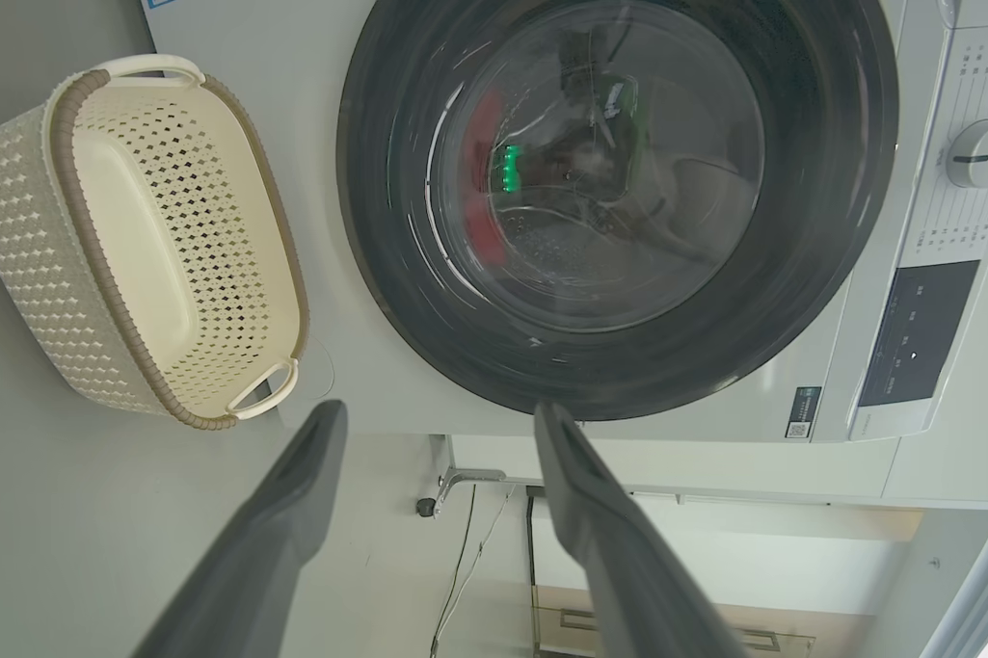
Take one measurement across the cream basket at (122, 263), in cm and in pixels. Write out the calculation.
Physical span ≈ 20.8 cm
Opposite edges: (18, 307), (278, 198)
Apparent span = √((278 − 18)² + (307 − 198)²) = 282 px
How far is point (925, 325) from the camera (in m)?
0.398
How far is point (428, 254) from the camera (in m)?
0.434
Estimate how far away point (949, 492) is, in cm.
90.5
